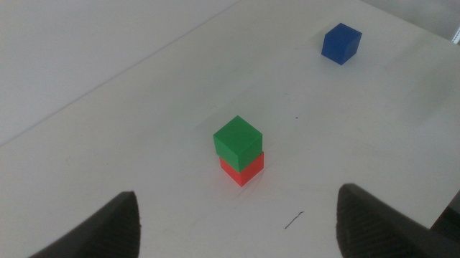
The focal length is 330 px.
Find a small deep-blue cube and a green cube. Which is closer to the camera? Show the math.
Small deep-blue cube: at (342, 39), depth ≈ 63.9 cm
Green cube: at (238, 137), depth ≈ 45.6 cm
Compare the depths: 45.6 < 63.9
Answer: green cube
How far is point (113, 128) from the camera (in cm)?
62.4
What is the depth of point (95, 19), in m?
0.59
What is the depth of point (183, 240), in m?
0.48
